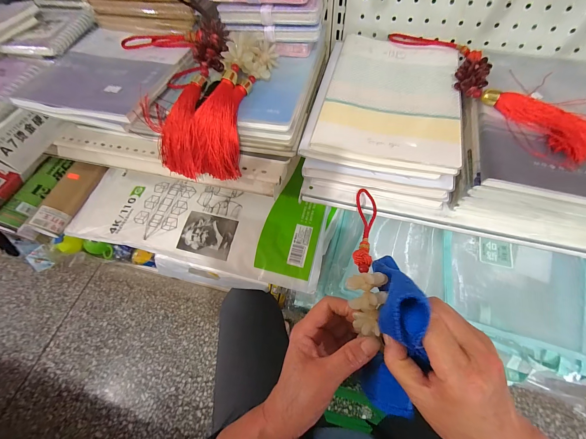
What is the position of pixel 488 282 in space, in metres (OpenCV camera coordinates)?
(0.360, 0.116, 0.462)

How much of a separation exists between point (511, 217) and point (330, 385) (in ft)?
0.993

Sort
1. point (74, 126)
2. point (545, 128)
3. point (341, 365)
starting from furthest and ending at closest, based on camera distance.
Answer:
point (74, 126)
point (545, 128)
point (341, 365)

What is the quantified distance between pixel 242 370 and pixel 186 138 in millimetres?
439

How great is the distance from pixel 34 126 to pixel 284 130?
38.1cm

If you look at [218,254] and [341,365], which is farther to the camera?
[218,254]

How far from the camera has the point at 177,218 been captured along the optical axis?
20.63 inches

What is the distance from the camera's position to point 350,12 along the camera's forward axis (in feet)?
1.338

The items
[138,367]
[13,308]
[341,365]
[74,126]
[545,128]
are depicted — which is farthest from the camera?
[13,308]

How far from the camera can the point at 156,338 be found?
3.170 ft

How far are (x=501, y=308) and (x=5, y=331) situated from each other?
1.614 metres

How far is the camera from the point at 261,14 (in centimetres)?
34.2

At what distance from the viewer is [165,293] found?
3.478ft

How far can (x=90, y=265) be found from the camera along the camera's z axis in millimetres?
1083

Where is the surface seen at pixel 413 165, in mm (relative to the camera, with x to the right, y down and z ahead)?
(147, -66, 306)

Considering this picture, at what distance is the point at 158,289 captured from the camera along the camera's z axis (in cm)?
106.7

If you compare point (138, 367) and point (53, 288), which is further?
point (53, 288)

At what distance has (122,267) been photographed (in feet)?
3.621

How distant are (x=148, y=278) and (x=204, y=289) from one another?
0.834ft

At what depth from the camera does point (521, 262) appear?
479 mm

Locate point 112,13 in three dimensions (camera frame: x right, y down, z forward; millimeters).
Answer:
(-285, -326, 398)

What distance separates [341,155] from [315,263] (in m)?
0.238
